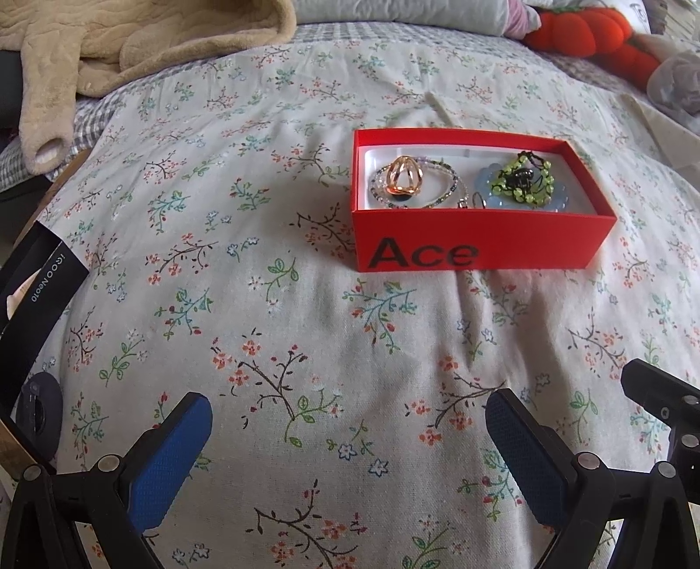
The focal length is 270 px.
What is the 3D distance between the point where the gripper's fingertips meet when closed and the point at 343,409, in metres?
0.046

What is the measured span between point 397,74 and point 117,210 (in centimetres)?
41.3

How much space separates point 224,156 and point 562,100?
1.703 ft

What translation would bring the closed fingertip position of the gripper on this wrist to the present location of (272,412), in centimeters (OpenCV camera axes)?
(-4.3, 3.0, 3.4)

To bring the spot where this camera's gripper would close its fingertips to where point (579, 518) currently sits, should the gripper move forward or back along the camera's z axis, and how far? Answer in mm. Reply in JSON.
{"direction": "back", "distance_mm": 87}

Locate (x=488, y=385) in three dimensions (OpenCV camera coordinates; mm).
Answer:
(80, 53, 170)

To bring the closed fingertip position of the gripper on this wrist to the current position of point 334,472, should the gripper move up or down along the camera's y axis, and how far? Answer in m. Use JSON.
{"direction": "down", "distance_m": 0.056}

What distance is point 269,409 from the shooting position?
0.165 meters

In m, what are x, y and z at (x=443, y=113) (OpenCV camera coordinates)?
(0.111, -0.218, 0.329)

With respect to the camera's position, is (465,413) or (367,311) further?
(367,311)

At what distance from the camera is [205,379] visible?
0.174m

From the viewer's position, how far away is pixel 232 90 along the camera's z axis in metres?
0.412

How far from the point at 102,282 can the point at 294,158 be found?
215 mm

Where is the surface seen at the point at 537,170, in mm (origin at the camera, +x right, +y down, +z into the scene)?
(137, -92, 195)

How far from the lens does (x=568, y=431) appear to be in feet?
0.457

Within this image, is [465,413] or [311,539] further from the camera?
[465,413]

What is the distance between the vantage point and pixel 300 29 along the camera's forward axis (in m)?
0.526

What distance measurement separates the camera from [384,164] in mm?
227

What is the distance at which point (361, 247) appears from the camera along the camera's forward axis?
0.200 meters

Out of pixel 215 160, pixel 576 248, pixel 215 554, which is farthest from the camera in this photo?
pixel 215 160

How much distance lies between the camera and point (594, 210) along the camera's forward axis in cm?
17.8

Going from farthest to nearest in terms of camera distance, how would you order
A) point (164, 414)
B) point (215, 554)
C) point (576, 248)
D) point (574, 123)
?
point (574, 123) > point (576, 248) > point (164, 414) > point (215, 554)

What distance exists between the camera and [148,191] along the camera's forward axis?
0.903ft

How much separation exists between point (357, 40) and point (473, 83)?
0.203m

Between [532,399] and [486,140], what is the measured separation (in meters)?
0.193

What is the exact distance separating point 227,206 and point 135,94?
48.1cm

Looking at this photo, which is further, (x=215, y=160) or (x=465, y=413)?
(x=215, y=160)
